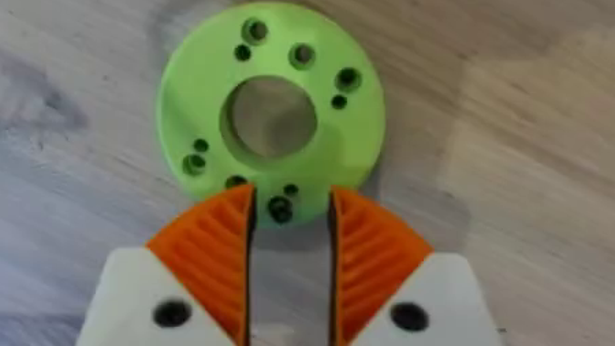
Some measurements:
- What depth would a depth sensor at the camera report for the lime-green disc at <271, 114> (cm)?
- About 20.1 centimetres
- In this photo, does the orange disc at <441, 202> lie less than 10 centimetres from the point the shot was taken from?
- Can't see any orange disc
- Depth reading at pixel <183, 73> (cm)?
- About 19.4 centimetres
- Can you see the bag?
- No
